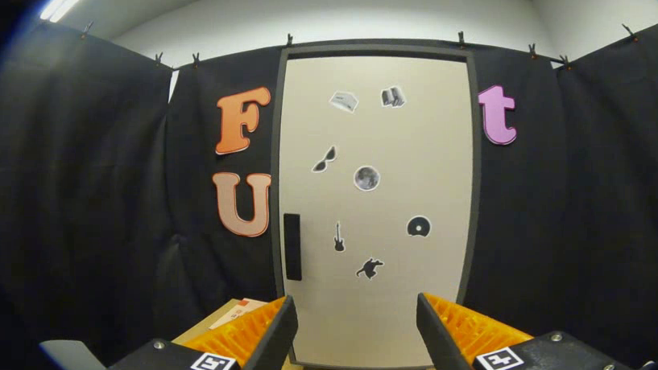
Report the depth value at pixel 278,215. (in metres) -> 0.446 metres.
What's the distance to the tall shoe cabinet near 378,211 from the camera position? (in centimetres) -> 41.7 centimetres.
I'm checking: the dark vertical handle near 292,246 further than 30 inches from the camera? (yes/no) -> No.
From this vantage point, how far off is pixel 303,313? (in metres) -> 0.454 metres.
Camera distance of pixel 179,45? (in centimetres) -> 118.7 centimetres.
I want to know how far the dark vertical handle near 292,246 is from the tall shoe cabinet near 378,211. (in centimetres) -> 16.0 centimetres.
